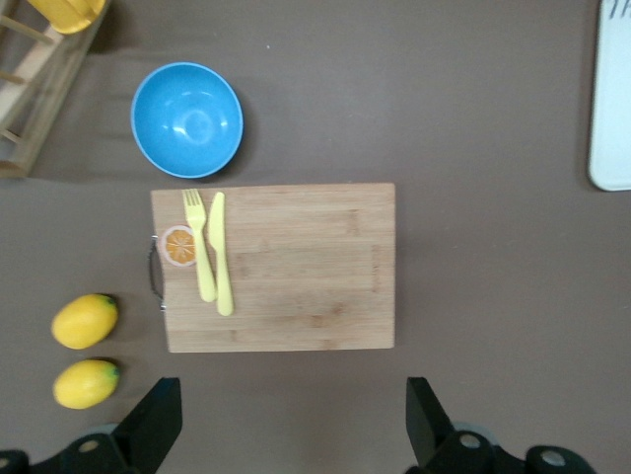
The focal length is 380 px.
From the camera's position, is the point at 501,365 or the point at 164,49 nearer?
the point at 164,49

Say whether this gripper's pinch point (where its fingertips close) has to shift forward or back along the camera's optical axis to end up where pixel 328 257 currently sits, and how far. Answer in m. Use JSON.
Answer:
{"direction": "forward", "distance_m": 0.362}

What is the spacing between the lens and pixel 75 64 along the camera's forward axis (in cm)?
48.5

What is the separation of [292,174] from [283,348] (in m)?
0.25

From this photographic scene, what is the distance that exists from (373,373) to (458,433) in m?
0.49

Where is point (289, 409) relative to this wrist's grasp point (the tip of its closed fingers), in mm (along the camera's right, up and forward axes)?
(-35, -196, 421)

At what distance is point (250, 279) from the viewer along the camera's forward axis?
0.53 m

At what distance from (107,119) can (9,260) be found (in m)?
0.25

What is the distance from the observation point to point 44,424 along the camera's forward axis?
1.945 feet

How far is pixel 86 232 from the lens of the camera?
53.7cm

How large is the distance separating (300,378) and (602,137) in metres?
0.54

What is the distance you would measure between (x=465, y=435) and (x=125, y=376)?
598 millimetres

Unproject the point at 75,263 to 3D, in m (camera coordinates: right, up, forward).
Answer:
(-0.350, -0.032, 0.545)

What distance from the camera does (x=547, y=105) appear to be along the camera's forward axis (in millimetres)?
500

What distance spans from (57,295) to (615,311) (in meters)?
0.82

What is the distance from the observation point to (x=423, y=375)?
0.57m

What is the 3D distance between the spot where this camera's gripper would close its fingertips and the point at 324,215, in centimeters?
36.5

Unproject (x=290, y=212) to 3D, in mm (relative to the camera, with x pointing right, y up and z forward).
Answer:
(-38, 38, 515)

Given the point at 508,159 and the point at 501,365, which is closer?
the point at 508,159

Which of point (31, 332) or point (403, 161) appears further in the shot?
point (31, 332)

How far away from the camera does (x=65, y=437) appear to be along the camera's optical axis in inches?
23.53

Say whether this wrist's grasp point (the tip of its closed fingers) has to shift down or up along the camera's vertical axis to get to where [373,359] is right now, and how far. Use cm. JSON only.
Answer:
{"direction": "down", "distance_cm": 11.5}

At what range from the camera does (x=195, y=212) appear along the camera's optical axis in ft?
1.68

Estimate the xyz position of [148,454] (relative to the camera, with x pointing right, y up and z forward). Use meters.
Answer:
(-0.055, -0.069, 0.122)

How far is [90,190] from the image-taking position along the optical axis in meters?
0.53
